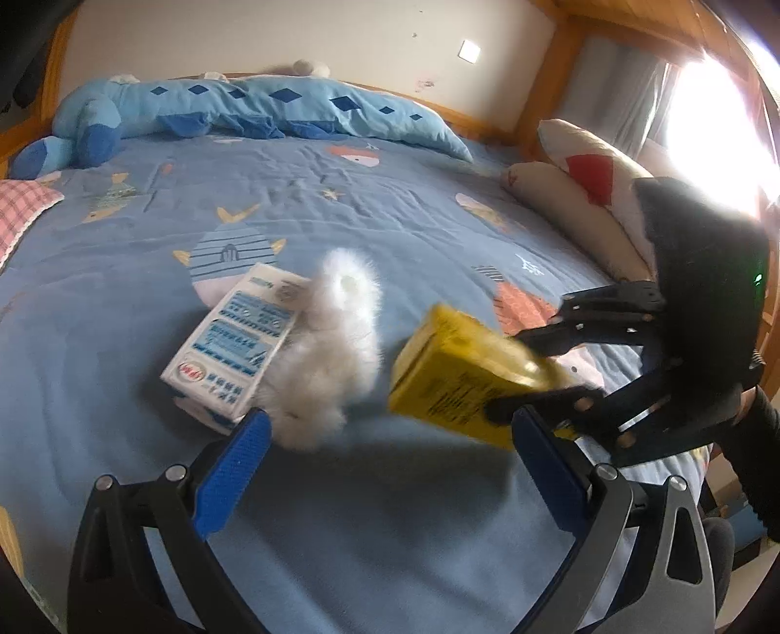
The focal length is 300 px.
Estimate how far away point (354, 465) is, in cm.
15.6
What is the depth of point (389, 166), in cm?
63.3
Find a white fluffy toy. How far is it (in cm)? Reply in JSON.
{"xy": [331, 351], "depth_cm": 15.7}
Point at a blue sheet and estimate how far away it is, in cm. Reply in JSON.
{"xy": [341, 219], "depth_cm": 37.6}
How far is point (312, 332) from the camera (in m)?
0.165
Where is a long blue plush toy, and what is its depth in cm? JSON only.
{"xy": [234, 105], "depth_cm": 54.1}
